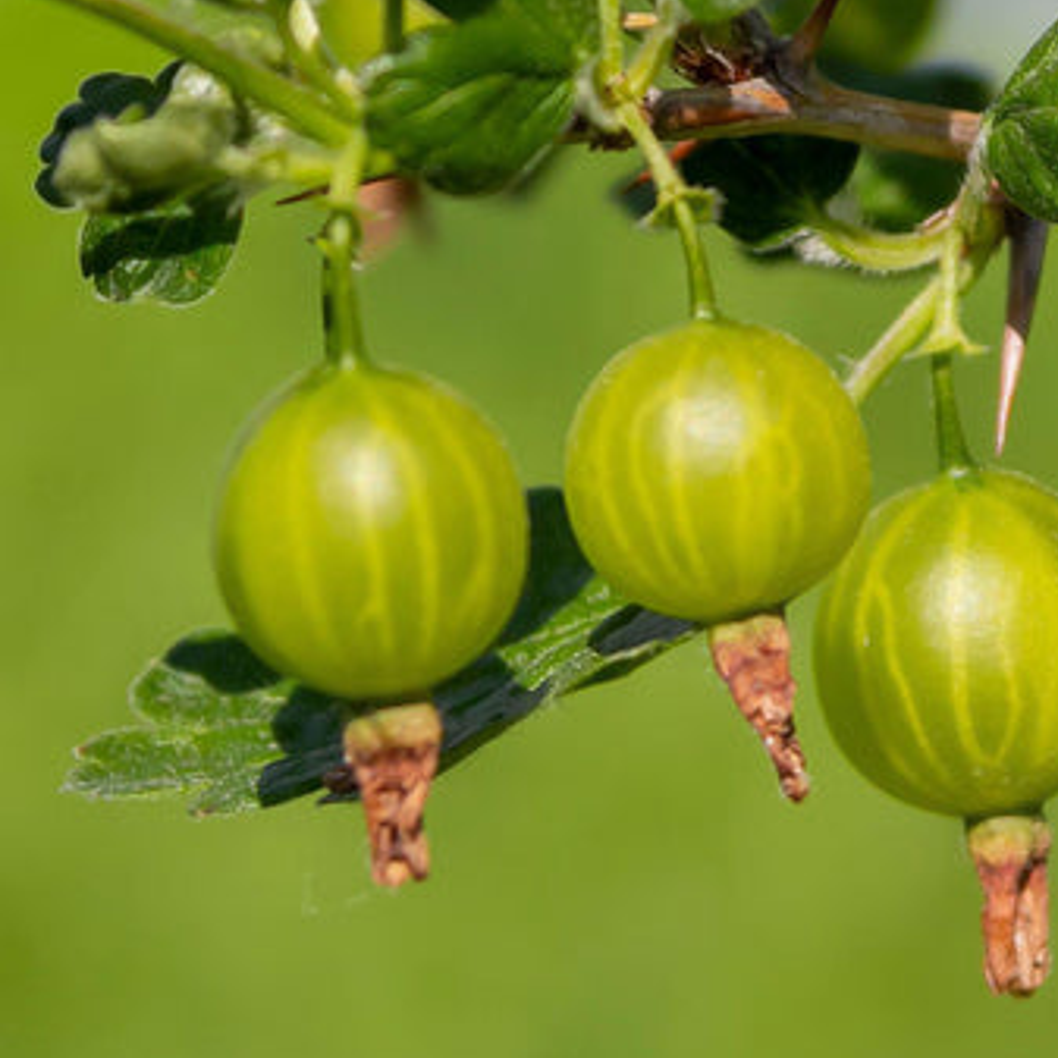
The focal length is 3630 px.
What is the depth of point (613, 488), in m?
0.153
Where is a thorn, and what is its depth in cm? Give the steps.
Pixel: (1018, 312)
Opposite edges: (996, 456), (1028, 218)
Apparent size = √((1028 - 996)² + (456 - 218)²) = 240 px
Physical size ≈ 1.1 cm
Depth = focal length · physical size / apparent size = 3630 · 1.1 / 240 = 16.6 cm
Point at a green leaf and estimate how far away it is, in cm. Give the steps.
Pixel: (299, 729)
Opposite edges: (67, 780), (682, 623)
Apparent size = √((682 - 67)² + (780 - 623)²) = 635 px
Physical size ≈ 3.0 cm
Depth = focal length · physical size / apparent size = 3630 · 3.0 / 635 = 17.1 cm
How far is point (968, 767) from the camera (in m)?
0.162
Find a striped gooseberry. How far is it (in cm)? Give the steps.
Pixel: (984, 676)
Opposite edges: (959, 469), (1015, 990)
Apparent size = √((1015 - 959)² + (990 - 469)²) = 524 px
Physical size ≈ 2.4 cm
Depth = focal length · physical size / apparent size = 3630 · 2.4 / 524 = 16.6 cm
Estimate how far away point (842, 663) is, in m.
0.167
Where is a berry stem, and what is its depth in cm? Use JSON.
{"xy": [343, 259], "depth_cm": 14.7}
